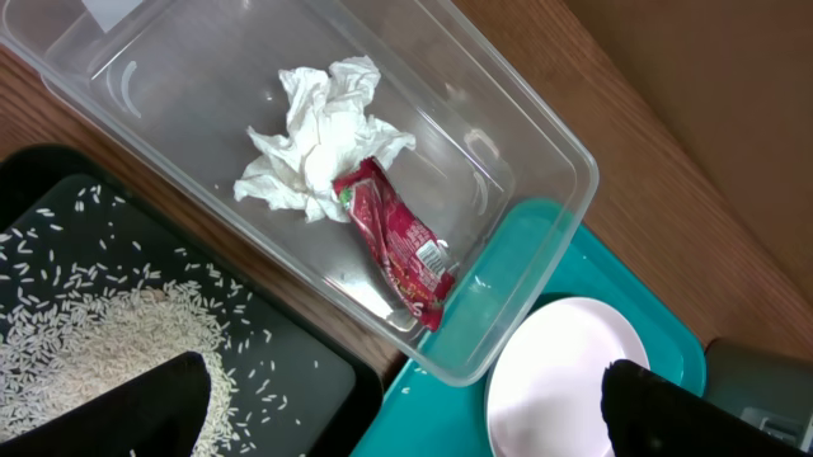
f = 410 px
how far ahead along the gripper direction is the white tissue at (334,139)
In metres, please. Close to 0.203 metres.
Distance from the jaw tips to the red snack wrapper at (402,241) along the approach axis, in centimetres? Roughly 20.4 centimetres.
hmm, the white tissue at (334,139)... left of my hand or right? Left!
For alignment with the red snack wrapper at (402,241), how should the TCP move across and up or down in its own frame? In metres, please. You'd move 0.004 metres to the left and 0.072 metres down.
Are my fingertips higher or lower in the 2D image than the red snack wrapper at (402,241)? The fingertips are lower in the 2D image.
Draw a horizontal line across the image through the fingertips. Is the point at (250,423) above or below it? In the image, the point at (250,423) is below the fingertips.
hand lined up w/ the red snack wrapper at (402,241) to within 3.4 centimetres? no
